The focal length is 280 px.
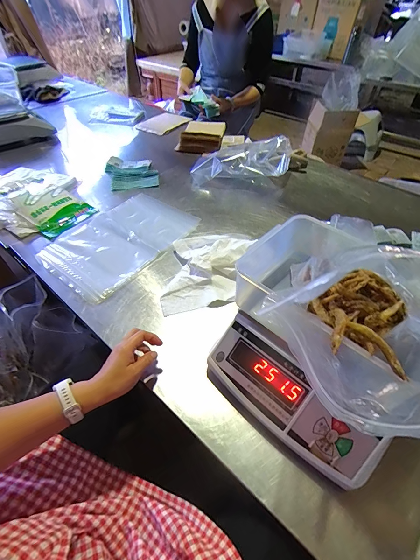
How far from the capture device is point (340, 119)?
182.6cm

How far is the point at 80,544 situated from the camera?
0.345m

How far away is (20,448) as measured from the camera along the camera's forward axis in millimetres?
349

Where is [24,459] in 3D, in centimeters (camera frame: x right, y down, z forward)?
(-27.2, 26.5, 40.8)

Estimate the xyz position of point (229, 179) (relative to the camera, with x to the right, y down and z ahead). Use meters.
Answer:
(0.066, -0.341, 0.946)

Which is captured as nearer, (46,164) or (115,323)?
(115,323)

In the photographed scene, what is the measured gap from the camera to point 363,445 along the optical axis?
36.0 cm

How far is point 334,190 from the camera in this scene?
923mm

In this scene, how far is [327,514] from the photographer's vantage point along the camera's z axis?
364 millimetres

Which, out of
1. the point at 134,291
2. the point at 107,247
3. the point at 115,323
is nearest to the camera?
the point at 115,323

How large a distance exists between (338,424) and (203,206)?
25.85 inches

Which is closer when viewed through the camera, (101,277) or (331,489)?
(331,489)

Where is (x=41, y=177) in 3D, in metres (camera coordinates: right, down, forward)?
(-0.515, -0.314, 0.847)

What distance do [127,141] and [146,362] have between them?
1.705 m

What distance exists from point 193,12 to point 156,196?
4.771 ft

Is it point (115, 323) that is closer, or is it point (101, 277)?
point (115, 323)

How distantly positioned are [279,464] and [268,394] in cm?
9.5

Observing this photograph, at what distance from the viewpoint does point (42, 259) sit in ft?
2.164

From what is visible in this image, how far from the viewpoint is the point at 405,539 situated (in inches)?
13.68

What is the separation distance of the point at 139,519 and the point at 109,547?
1.94 inches

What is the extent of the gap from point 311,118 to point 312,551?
2.377 m

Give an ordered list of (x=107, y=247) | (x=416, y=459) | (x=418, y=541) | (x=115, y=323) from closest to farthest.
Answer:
1. (x=418, y=541)
2. (x=416, y=459)
3. (x=115, y=323)
4. (x=107, y=247)

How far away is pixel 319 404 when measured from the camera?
38.8 cm
